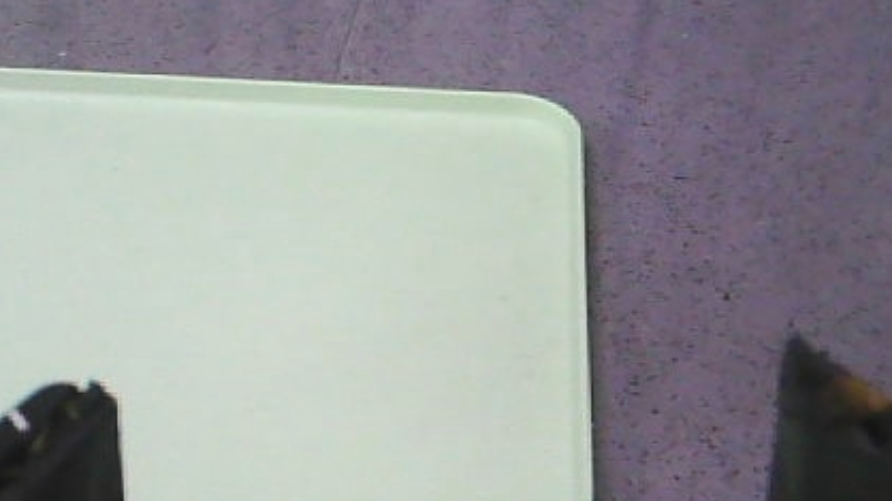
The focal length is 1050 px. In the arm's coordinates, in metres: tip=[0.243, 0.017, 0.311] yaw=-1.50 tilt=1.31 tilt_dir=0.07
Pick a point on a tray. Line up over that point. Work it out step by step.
Tray: at (319, 282)
Spot straight below the gripper: below the image
Gap right in the image: about -0.053 m
Gap up in the image: about 0.243 m
Image right, in the arm's axes = (cos(yaw), sin(yaw)) = (cos(-1.50), sin(-1.50)) = (0.071, -0.997)
Image up, in the arm's axes = (-sin(yaw), cos(yaw)) = (0.997, 0.071)
Move = gap right * image right + gap up * image up = -0.053 * (0.071, -0.997) + 0.243 * (0.997, 0.071) = (0.239, 0.070) m
New position = tip + move = (0.243, 0.017) + (0.239, 0.070) = (0.482, 0.087) m
Length of the move = sqrt(0.239^2 + 0.070^2) = 0.249 m
Lined up before moving (within 0.02 m)? 0.249 >= 0.02, so no
